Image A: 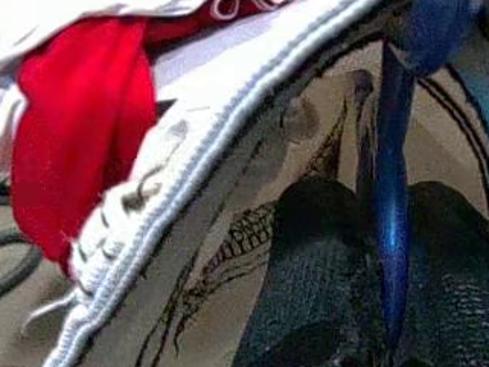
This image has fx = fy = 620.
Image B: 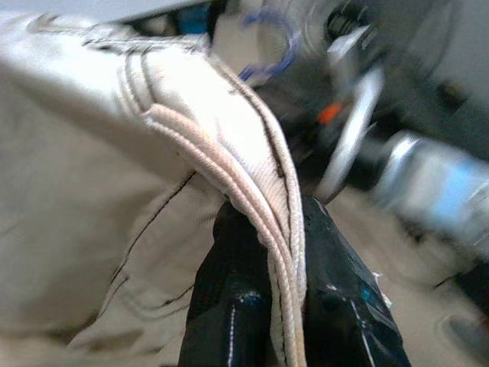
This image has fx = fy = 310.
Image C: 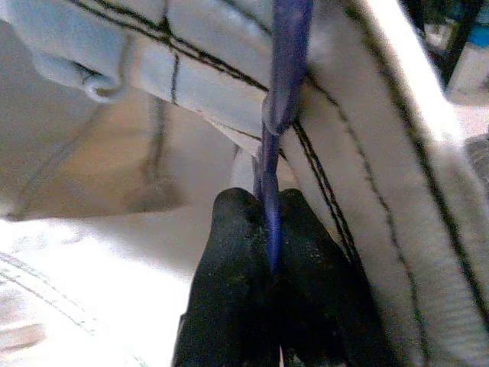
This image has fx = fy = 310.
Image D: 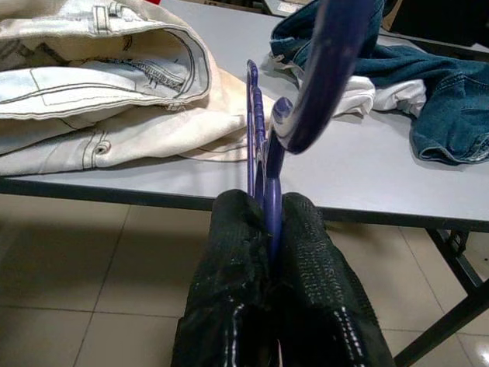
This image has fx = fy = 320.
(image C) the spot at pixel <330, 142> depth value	0.063 m.
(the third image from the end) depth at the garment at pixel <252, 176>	0.062 m.
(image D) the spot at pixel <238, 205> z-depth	0.079 m.
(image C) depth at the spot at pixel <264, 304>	0.058 m.
